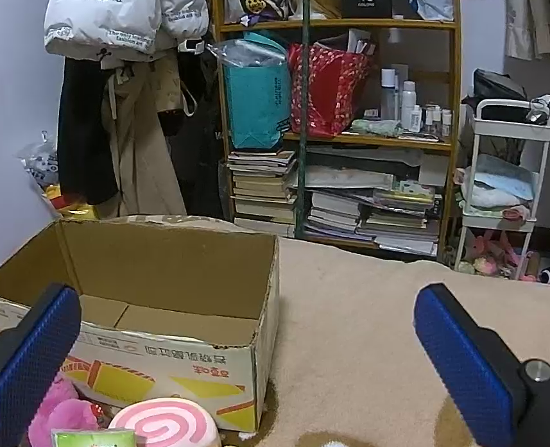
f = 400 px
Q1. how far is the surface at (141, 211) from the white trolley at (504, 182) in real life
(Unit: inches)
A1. approximately 43.3 in

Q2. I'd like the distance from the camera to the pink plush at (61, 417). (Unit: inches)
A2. approximately 9.3 in

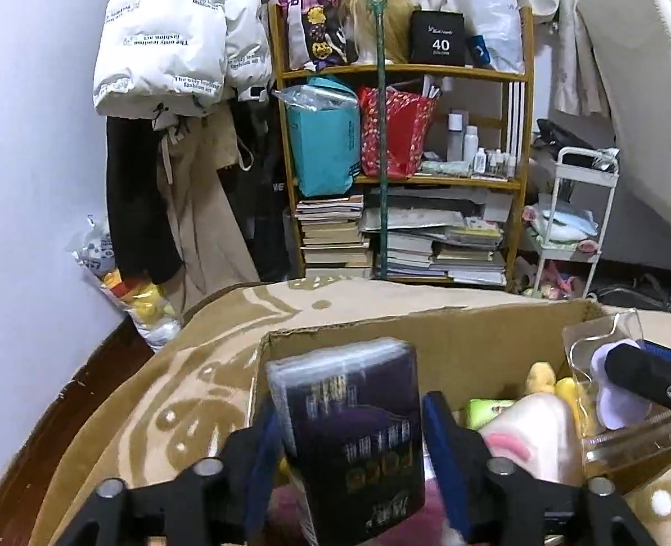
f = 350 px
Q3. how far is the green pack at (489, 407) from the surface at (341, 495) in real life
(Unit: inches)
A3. approximately 7.3 in

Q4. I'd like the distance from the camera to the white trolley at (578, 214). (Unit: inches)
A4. approximately 33.5 in

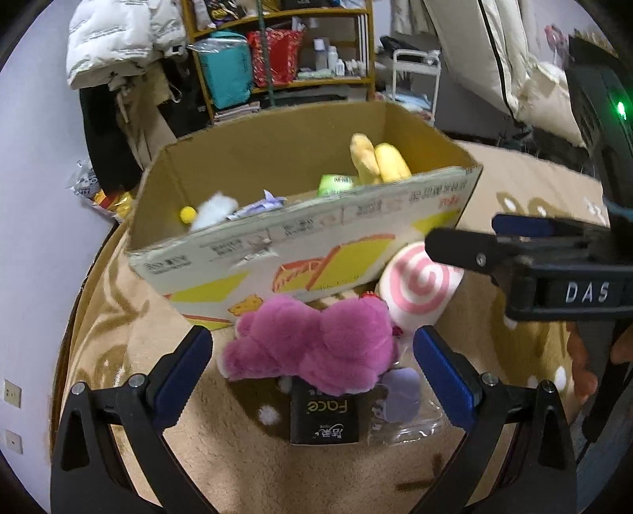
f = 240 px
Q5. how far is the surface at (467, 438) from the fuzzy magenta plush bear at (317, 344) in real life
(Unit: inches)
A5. approximately 3.9 in

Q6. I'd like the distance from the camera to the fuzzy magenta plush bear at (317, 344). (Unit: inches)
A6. approximately 5.3 in

